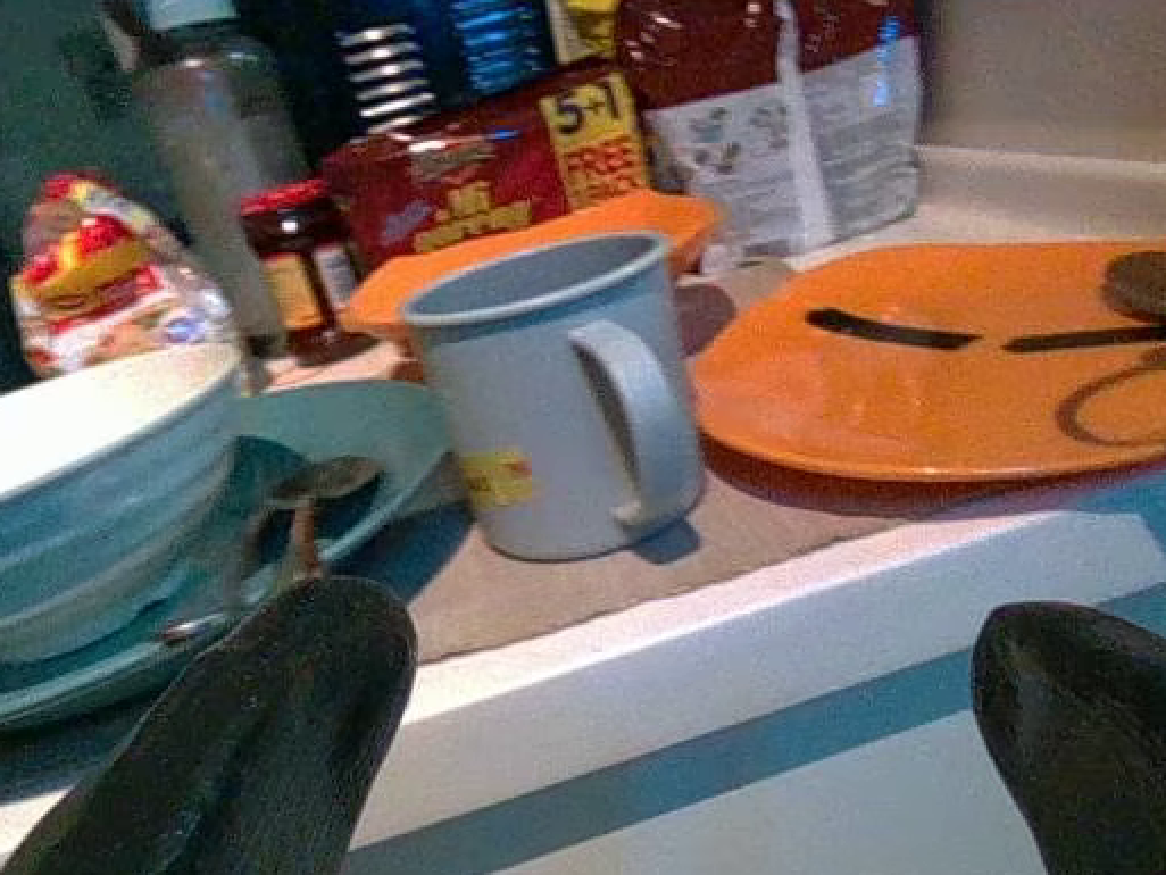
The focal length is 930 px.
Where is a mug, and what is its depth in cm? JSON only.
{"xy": [555, 396], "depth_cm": 24.5}
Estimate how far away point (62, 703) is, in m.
0.23
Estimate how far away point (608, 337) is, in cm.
23.5
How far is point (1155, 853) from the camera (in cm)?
7.0
